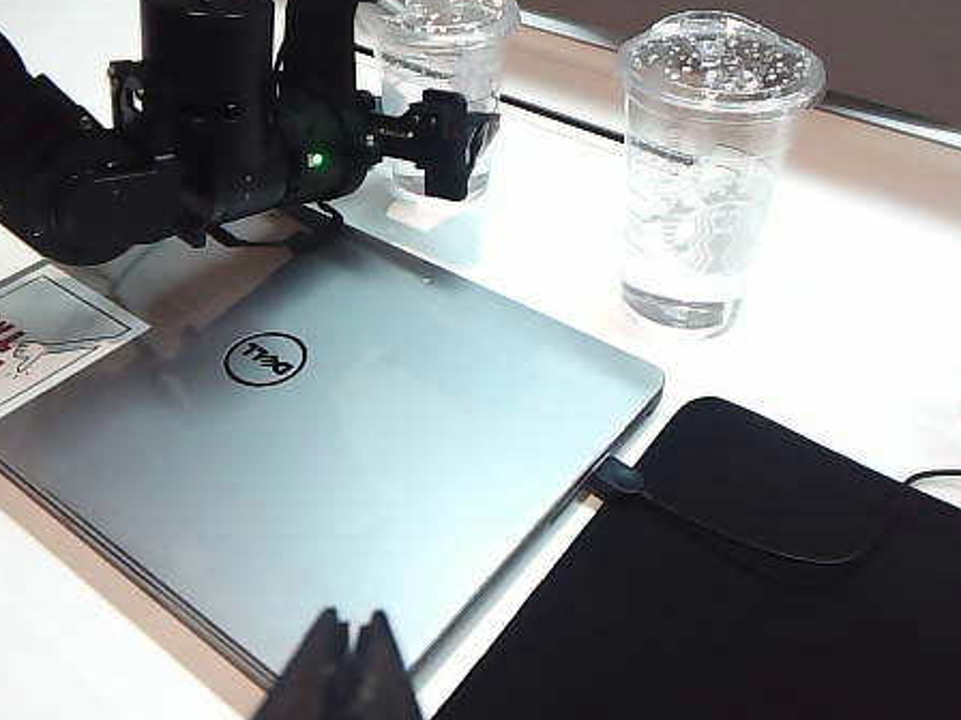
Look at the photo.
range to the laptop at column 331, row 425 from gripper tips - 0.35 m
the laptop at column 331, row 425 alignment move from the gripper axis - left by 0.05 m and down by 0.21 m
